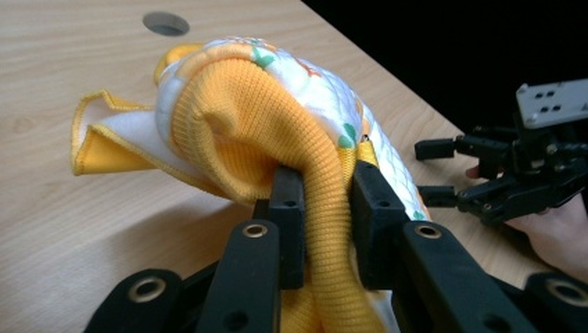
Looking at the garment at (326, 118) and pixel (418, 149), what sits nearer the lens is the garment at (326, 118).
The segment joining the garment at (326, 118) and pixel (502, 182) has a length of 0.243 m.
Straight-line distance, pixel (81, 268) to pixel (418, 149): 0.320 m.
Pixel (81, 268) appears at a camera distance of 0.177 m.
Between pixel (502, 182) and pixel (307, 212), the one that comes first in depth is pixel (307, 212).
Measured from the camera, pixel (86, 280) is 0.174 m away.
